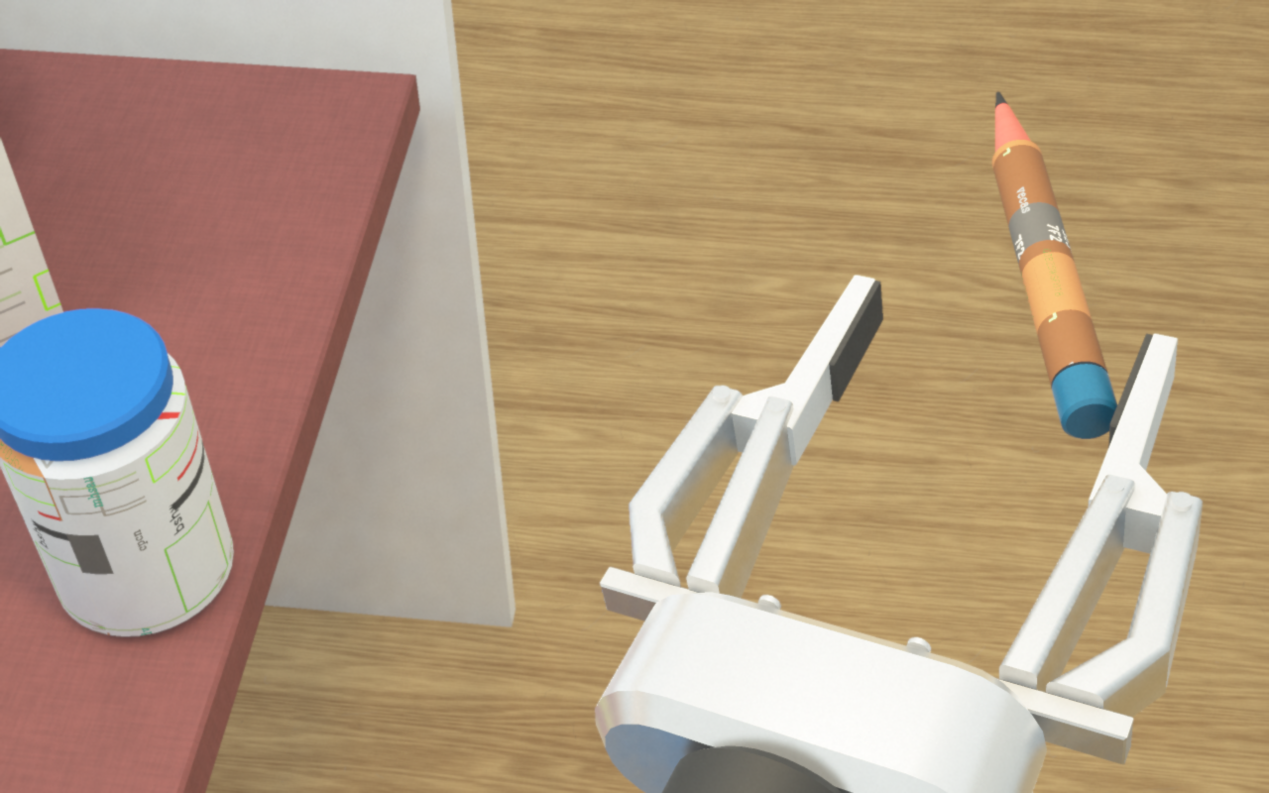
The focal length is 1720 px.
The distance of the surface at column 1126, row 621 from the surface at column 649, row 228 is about 67 centimeters.
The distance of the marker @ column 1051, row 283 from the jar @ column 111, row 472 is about 39 centimeters.
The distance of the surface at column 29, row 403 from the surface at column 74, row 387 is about 2 centimeters.
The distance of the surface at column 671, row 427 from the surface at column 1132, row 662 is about 134 centimeters.
